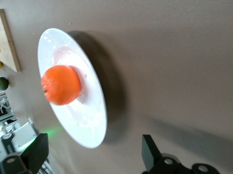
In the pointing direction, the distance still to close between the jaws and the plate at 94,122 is 97 mm.
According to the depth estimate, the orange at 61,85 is 256 mm from the camera.
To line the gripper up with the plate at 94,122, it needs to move 9 mm to the left.
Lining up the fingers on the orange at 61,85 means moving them 62 mm to the left and 41 mm up.
